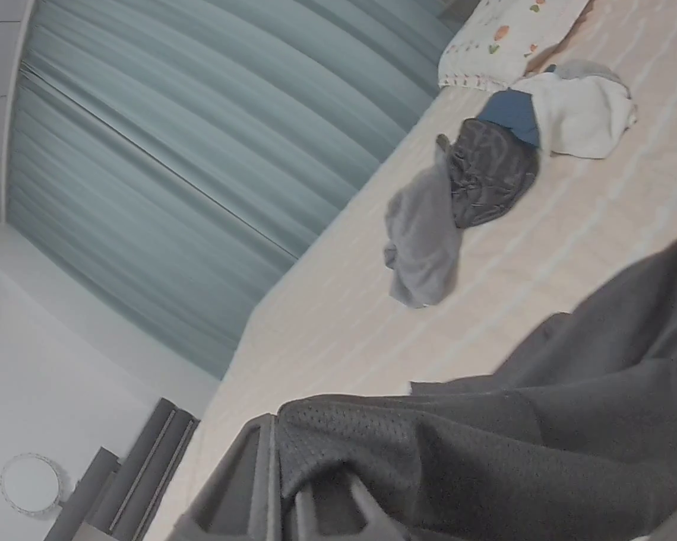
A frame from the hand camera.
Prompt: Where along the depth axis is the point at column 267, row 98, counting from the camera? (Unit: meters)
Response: about 1.415 meters

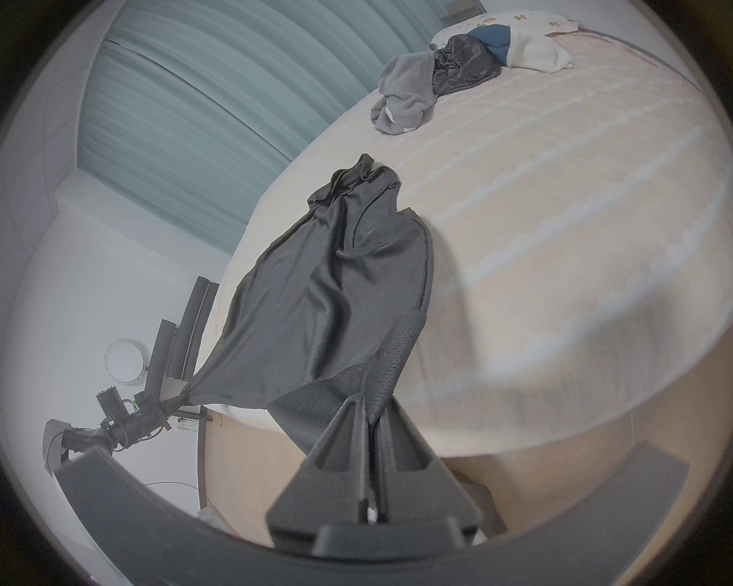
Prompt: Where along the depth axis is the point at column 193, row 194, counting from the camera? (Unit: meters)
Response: about 1.464 meters

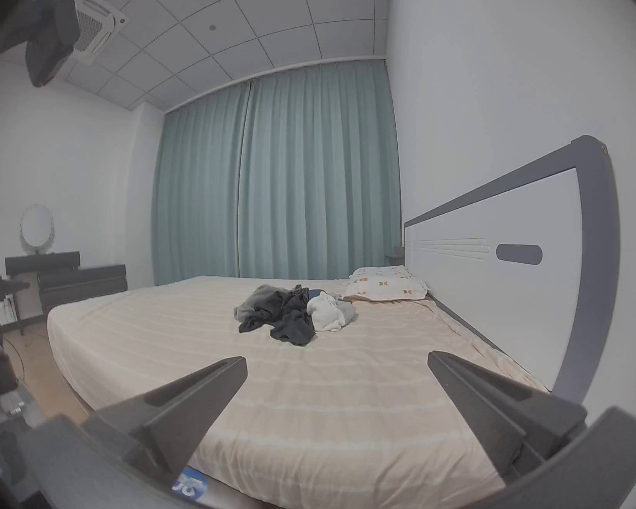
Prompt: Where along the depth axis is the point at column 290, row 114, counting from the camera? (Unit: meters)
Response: about 1.950 meters

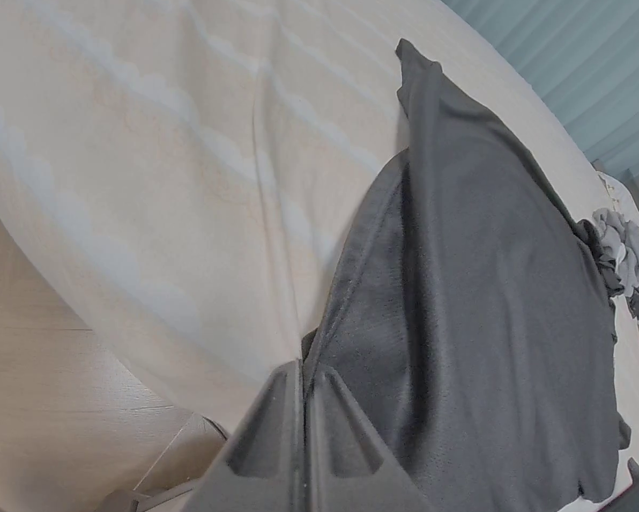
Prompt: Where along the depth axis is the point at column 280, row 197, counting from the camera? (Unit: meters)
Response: about 0.134 meters

